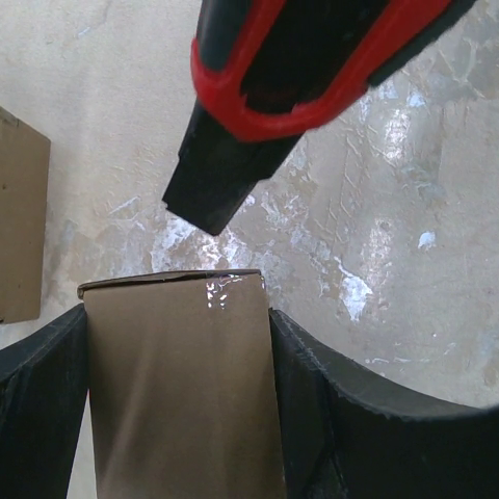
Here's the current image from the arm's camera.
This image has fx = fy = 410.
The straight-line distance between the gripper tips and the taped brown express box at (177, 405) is 1.3 in.
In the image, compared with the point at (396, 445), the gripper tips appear higher.
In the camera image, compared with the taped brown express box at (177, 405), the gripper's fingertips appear higher.
